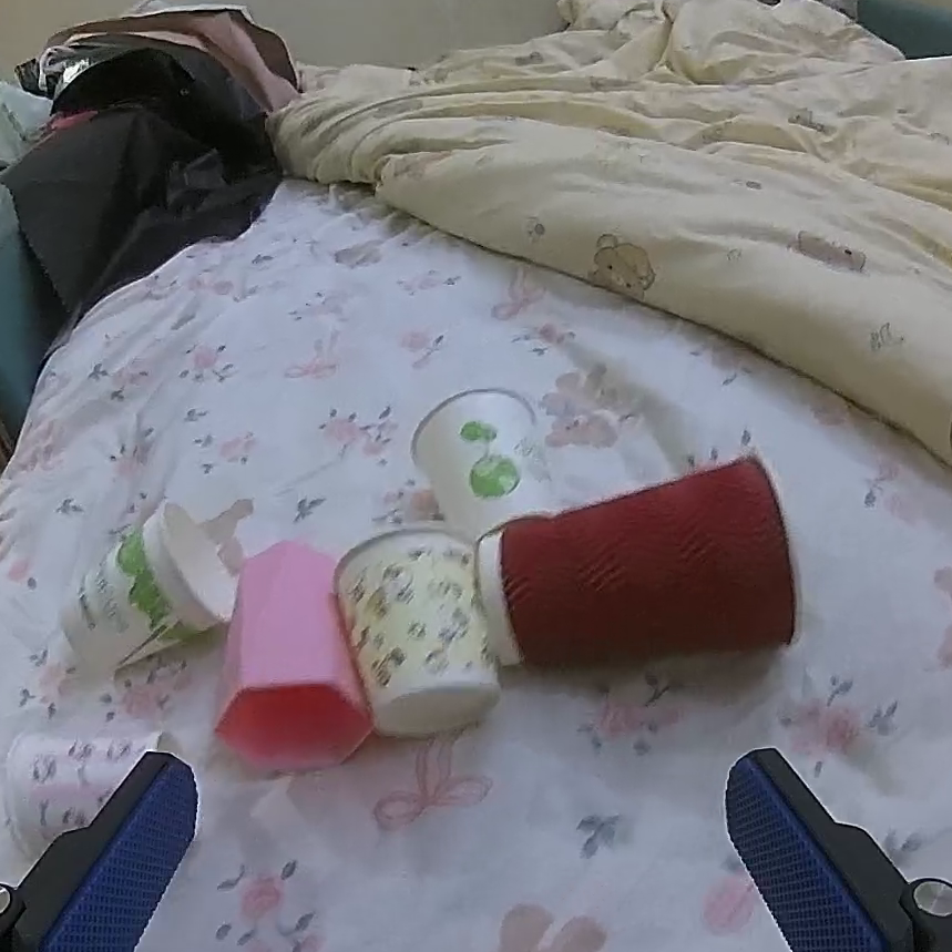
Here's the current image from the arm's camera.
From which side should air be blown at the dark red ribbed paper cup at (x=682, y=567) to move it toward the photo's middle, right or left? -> right
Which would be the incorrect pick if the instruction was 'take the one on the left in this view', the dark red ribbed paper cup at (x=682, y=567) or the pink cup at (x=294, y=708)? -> the dark red ribbed paper cup
